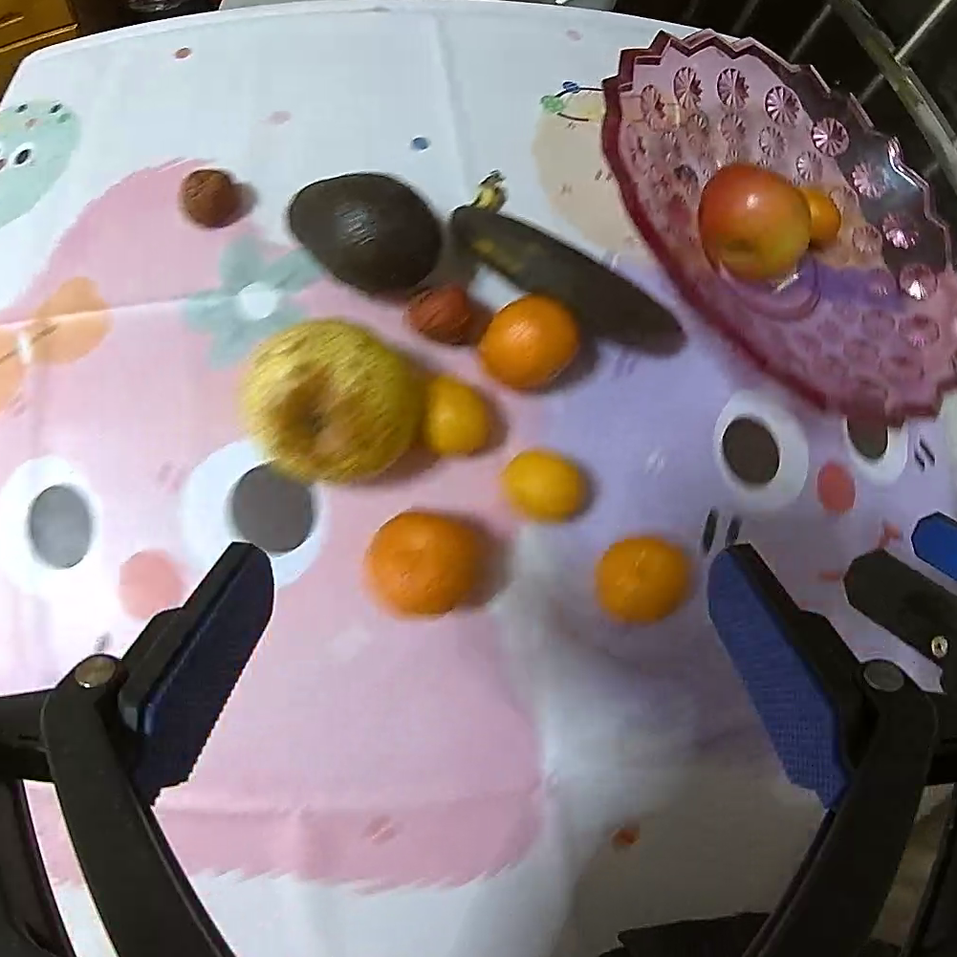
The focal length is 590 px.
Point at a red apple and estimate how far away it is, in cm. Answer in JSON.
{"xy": [755, 220], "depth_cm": 28.1}
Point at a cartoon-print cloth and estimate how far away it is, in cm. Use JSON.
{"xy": [335, 701], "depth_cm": 22.5}
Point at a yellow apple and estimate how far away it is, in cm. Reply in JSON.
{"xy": [335, 402], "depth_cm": 21.5}
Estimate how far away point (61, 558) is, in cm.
22.0
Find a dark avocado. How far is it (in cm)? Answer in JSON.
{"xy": [365, 234], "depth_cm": 25.1}
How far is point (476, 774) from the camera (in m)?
0.224
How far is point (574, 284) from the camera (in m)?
0.259
